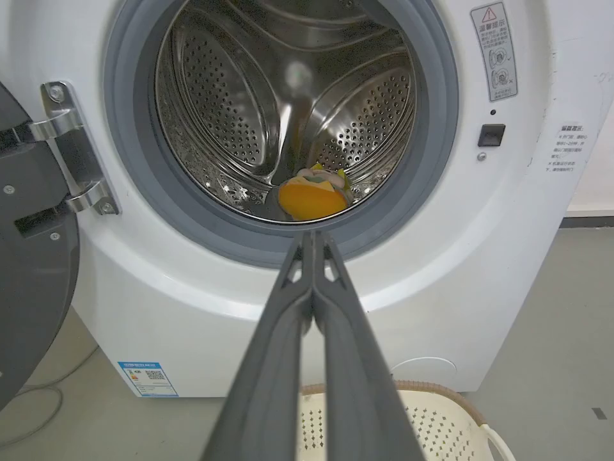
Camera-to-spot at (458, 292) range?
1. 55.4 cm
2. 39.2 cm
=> 2.
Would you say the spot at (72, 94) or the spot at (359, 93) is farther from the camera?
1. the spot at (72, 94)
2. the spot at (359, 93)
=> 2.
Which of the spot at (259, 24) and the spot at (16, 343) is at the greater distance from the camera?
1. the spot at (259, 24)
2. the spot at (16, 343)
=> 1.
